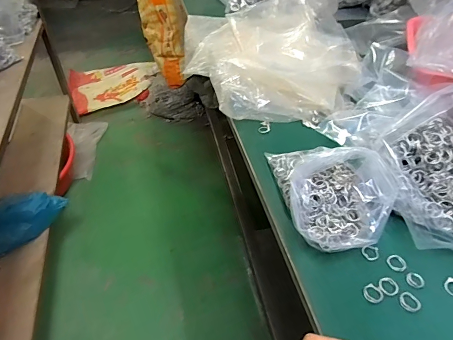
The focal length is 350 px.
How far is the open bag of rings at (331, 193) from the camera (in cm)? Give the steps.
Edges: (278, 187), (397, 187)
Actual size ≈ 17.5 cm
Apparent size = 397 - 278 = 119 px
Depth = focal length × actual size / apparent size = 350 × 17.5 / 119 = 51.5 cm
